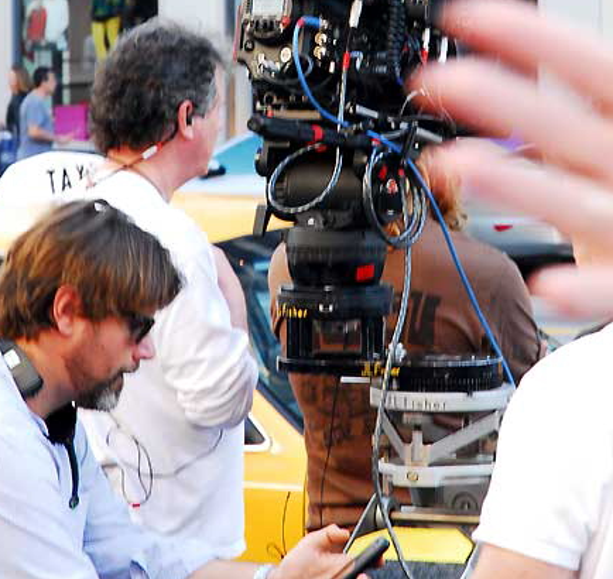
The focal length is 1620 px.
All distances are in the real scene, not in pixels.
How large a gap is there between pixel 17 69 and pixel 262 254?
11456 millimetres

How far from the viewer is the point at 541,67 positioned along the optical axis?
0.84 m

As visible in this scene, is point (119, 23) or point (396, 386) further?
point (119, 23)

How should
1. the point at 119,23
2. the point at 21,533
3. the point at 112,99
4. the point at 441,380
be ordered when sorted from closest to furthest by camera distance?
the point at 21,533 < the point at 441,380 < the point at 112,99 < the point at 119,23

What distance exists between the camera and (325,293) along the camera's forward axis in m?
3.25

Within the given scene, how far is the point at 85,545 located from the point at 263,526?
1136mm

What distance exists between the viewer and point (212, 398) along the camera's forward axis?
3320 mm

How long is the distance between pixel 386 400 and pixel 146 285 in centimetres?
60

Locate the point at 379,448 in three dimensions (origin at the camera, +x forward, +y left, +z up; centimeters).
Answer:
(308, -14, -30)

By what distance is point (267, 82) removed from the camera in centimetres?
326

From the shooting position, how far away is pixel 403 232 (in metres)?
3.35

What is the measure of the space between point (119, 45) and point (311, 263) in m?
0.80

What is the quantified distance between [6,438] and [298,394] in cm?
116

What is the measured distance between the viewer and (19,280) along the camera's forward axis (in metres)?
2.68

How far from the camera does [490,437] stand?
3165 mm

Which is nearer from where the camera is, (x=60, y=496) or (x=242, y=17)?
(x=60, y=496)

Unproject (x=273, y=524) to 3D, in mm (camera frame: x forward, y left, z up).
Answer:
(3975, 81, -574)

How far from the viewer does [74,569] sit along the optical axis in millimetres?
2542

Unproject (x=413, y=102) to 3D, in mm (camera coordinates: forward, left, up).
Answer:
(3338, -220, 386)

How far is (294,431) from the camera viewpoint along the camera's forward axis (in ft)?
13.4

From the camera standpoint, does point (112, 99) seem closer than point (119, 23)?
Yes

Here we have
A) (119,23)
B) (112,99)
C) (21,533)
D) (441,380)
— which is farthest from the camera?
(119,23)

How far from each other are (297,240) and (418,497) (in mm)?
583
